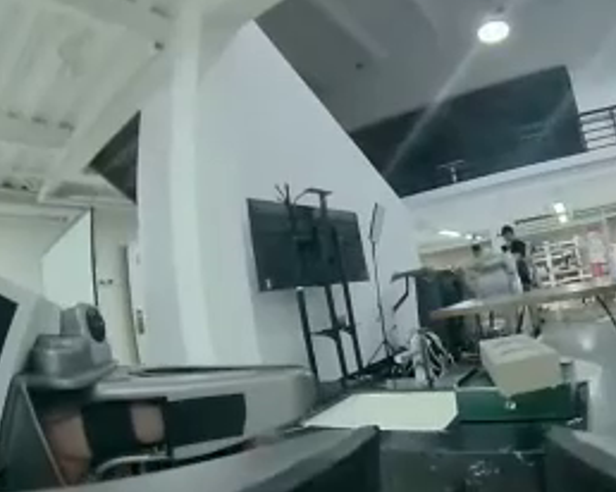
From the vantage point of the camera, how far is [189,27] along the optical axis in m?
1.753

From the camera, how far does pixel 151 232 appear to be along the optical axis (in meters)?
2.374

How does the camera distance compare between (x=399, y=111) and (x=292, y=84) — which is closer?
(x=292, y=84)

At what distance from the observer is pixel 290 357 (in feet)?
8.375

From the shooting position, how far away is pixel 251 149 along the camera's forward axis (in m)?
2.819

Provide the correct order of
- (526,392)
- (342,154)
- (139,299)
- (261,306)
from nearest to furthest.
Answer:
(526,392)
(261,306)
(342,154)
(139,299)

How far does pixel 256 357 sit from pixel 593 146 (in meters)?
6.237

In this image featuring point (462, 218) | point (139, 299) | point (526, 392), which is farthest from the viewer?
point (462, 218)

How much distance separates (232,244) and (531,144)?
586.0cm

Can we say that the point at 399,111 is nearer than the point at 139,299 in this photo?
No

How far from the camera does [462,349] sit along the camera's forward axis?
3342 millimetres

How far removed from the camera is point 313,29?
5.432 m

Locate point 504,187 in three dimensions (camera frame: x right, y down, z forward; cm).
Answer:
(343.8, -110.7, 575.6)

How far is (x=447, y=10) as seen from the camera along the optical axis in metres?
5.019

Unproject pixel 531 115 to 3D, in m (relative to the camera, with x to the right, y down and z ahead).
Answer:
(3.815, -2.460, 5.408)

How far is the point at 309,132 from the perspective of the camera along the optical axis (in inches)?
135.58

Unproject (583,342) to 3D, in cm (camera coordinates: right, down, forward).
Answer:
(254.2, 96.6, 266.4)

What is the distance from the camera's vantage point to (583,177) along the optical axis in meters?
4.865

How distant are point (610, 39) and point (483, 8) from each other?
2.551 metres

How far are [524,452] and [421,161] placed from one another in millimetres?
6781

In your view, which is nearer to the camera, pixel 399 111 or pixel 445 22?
pixel 445 22

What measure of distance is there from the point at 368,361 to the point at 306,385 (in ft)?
10.672

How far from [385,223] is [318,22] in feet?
11.510
